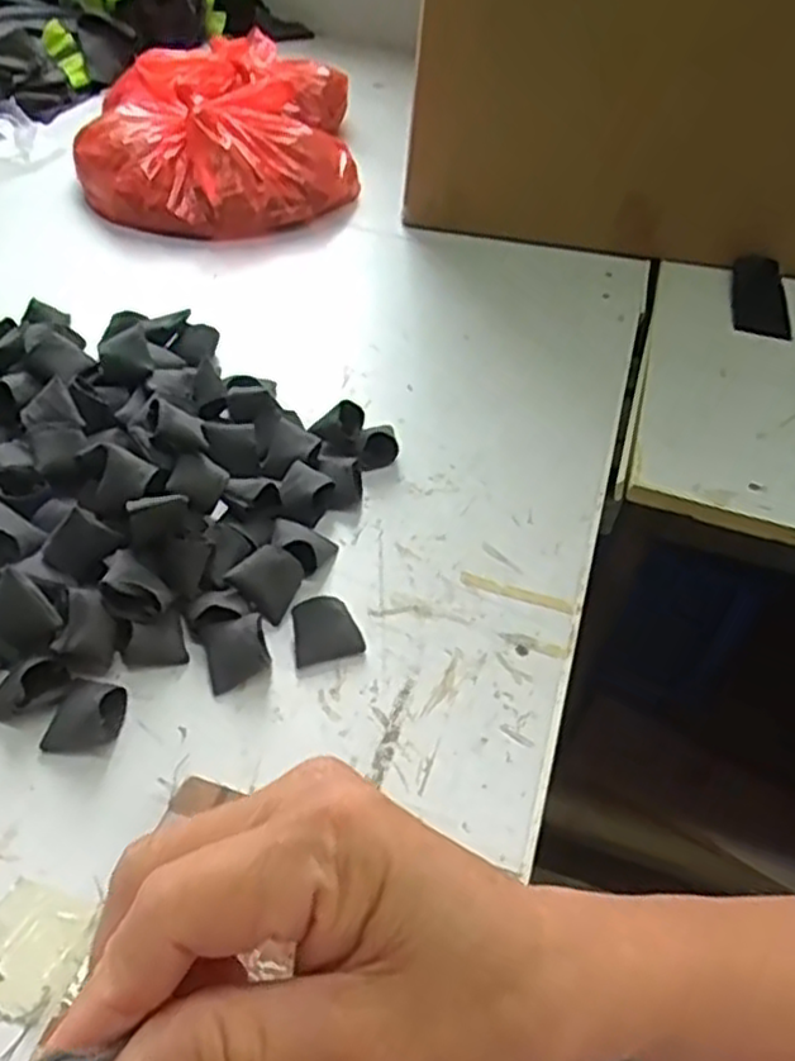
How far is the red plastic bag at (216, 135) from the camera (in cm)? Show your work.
Edge pixels: (73, 160), (355, 160)
Physical span ~ 31.4 cm
Span in pixels = 355 - 73 = 282 px
Focal length ~ 850 px
Distance from the camera = focal length * physical span / span in pixels = 850 * 31.4 / 282 = 94.6 cm
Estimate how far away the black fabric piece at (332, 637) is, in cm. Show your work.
Edge pixels: (295, 659), (365, 641)
Physical span ~ 4.3 cm
Span in pixels = sqrt((365 - 295)**2 + (659 - 641)**2) = 72 px
Distance from the camera = focal length * physical span / span in pixels = 850 * 4.3 / 72 = 50.8 cm
